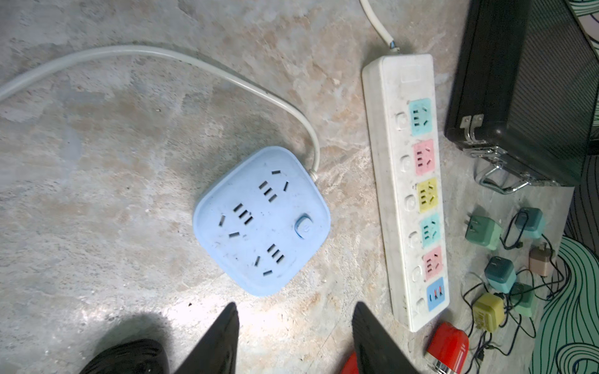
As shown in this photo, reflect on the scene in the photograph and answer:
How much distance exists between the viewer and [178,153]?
164 mm

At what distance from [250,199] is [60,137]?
4.99 inches

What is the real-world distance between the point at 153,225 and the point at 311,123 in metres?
0.16

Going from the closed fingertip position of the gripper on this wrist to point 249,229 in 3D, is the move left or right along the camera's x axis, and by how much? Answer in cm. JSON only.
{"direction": "left", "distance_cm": 3.5}

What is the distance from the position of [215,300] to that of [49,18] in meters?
0.22

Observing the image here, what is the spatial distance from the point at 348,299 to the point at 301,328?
63 millimetres

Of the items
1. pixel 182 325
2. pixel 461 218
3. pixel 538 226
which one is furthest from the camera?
pixel 538 226

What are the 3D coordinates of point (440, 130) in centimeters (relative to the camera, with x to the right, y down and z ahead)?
(20.4, -8.0, 29.4)

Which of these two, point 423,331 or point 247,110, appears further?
point 423,331

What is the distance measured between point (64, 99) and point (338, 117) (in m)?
0.21

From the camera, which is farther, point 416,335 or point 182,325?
point 416,335

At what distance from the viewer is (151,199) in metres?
0.16

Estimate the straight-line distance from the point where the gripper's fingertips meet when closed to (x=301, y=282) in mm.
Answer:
132

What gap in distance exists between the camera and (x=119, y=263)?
0.507 ft

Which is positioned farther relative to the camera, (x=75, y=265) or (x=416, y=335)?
(x=416, y=335)

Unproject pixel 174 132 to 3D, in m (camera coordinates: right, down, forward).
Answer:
(-0.093, -0.042, 0.162)

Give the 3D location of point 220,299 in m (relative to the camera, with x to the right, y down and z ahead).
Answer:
(-0.067, 0.091, 0.187)

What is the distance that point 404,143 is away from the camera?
0.23 meters

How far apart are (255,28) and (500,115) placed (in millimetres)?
284

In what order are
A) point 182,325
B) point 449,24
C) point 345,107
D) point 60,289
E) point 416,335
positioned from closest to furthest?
point 60,289
point 182,325
point 345,107
point 449,24
point 416,335

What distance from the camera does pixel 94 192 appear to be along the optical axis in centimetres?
14.5

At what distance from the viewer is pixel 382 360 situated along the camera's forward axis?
6.1cm

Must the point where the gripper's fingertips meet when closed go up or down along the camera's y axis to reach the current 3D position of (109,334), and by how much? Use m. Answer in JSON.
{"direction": "down", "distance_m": 0.050}

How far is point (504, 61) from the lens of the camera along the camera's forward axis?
0.25m

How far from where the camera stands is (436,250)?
0.27 m

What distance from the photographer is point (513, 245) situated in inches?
15.36

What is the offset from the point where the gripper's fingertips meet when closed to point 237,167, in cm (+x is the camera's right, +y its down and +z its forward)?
(-4.3, -6.7, 6.1)
